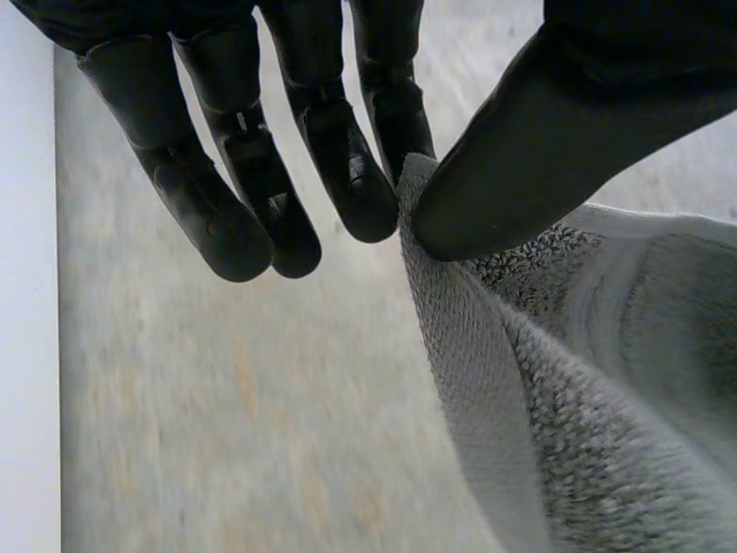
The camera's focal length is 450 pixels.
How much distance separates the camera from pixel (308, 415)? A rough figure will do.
0.53 meters
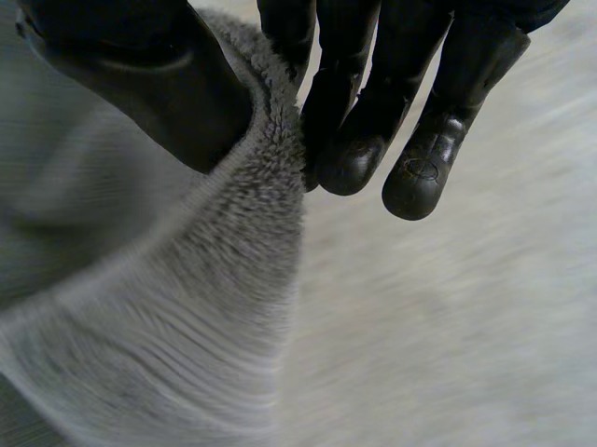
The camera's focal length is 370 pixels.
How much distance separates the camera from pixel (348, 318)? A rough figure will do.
0.55 meters
